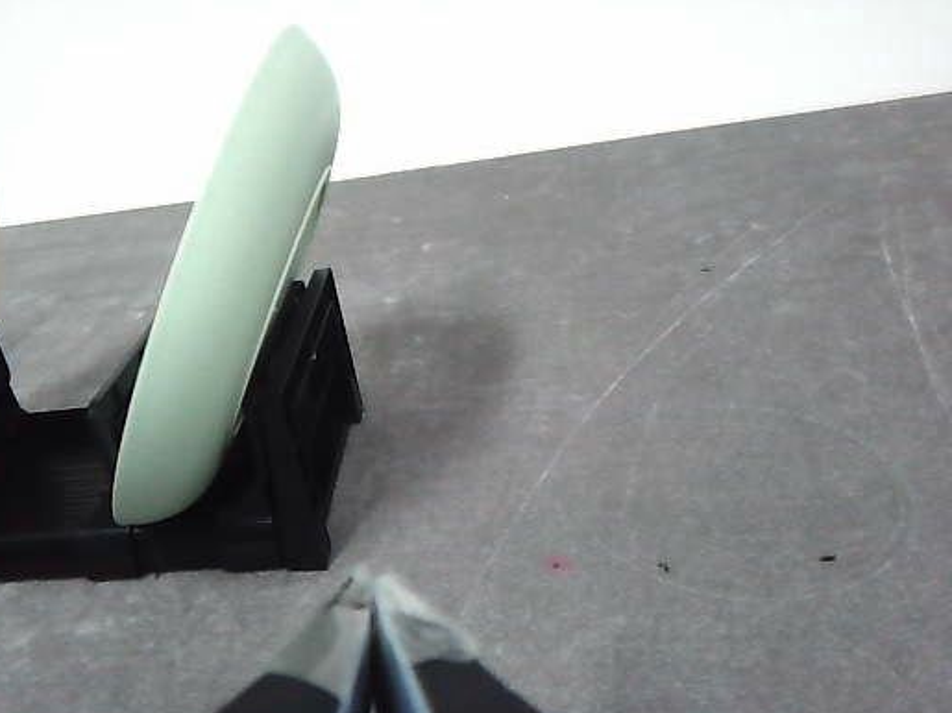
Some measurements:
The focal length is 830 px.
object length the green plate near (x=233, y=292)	17.6 cm
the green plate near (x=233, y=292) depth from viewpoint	24.3 cm
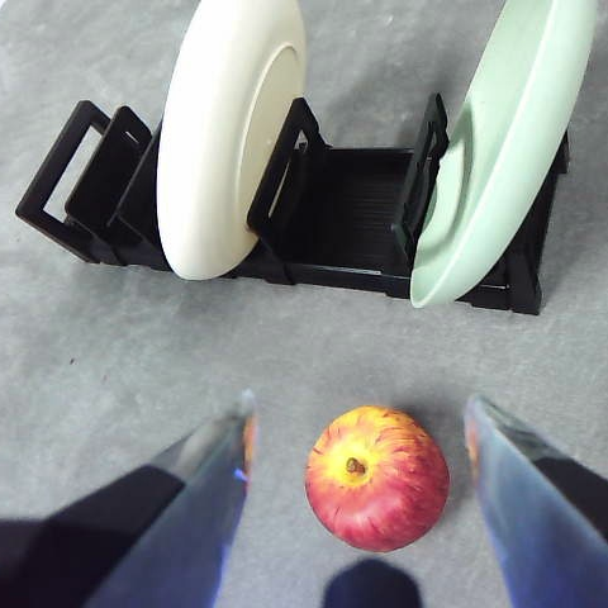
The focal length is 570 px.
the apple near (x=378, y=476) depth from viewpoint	27.4 cm
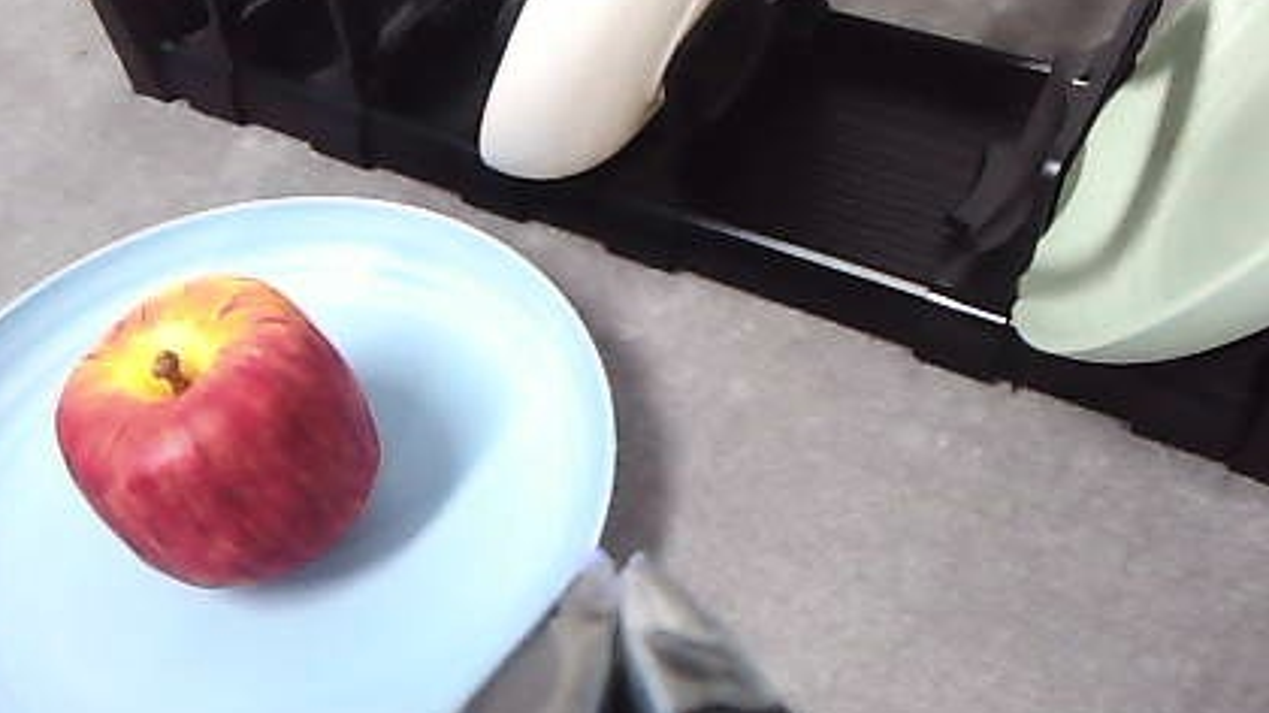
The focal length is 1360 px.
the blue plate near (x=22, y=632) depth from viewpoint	35.1 cm
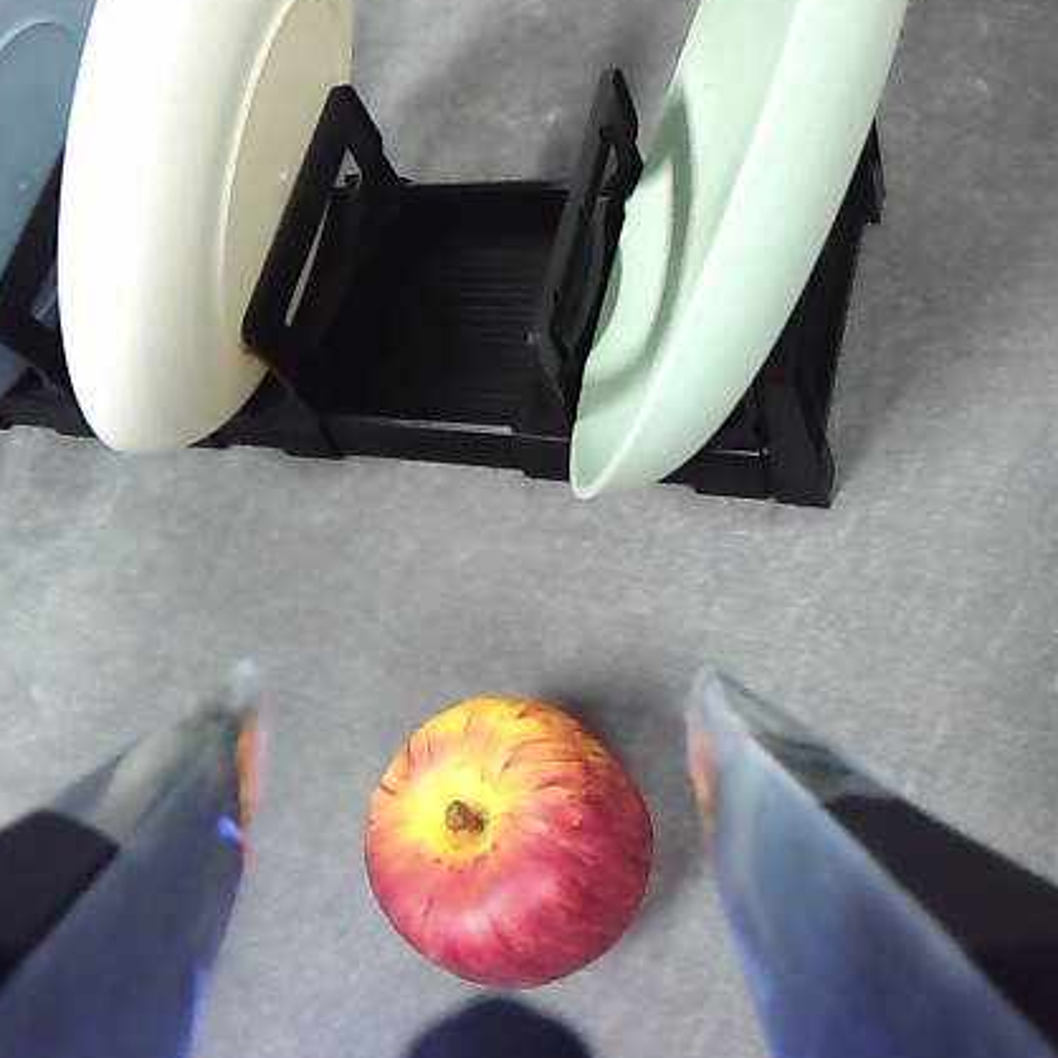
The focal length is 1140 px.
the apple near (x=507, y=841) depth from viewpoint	27.4 cm
